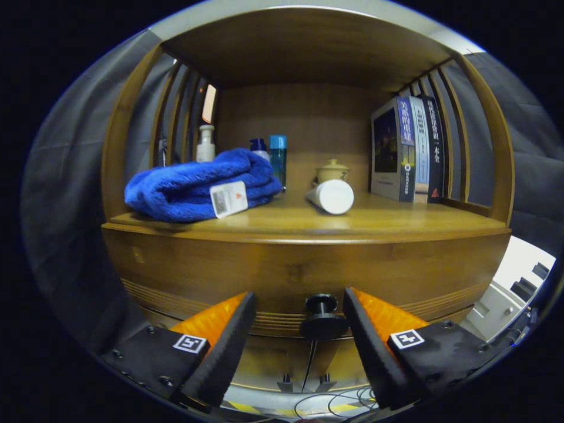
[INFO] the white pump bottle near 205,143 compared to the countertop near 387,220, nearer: the countertop
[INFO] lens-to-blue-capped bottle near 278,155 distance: 0.415 m
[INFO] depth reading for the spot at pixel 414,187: 0.300 m
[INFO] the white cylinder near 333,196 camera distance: 0.205 m
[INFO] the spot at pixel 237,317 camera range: 0.104 m
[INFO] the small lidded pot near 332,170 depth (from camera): 0.407 m
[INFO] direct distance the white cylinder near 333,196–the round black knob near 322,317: 0.141 m
